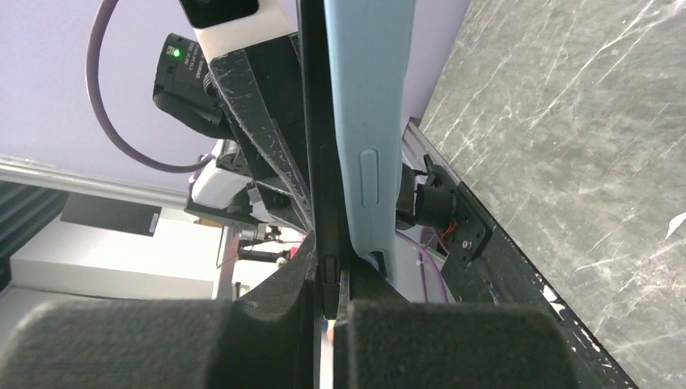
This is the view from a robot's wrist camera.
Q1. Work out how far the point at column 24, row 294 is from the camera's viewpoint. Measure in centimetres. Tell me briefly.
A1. 290.8cm, roughly.

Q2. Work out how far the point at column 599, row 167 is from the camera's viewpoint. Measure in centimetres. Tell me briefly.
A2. 32.8cm, roughly.

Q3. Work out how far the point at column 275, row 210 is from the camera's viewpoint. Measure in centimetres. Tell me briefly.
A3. 23.2cm, roughly.

